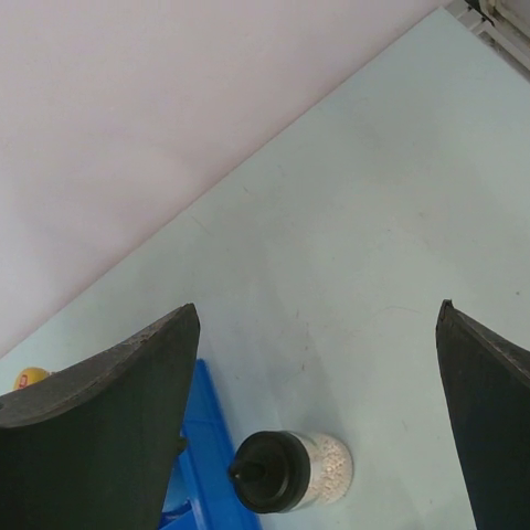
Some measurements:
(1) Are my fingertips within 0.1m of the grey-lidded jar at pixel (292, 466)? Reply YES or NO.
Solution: NO.
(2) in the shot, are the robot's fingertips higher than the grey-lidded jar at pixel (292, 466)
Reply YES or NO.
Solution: YES.
